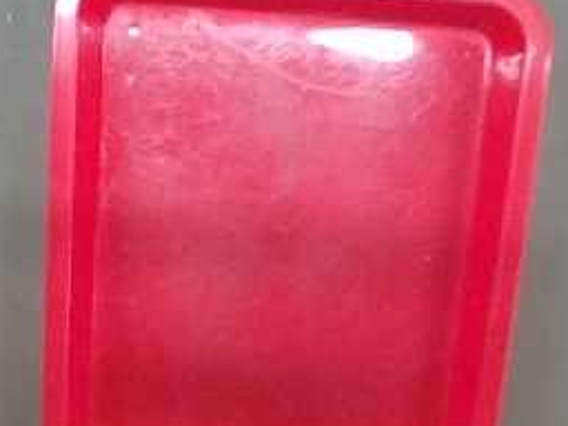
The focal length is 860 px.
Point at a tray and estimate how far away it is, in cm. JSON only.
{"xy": [291, 169], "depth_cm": 49.6}
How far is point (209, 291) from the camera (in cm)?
51.1
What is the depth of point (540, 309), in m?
0.52
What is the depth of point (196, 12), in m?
0.48
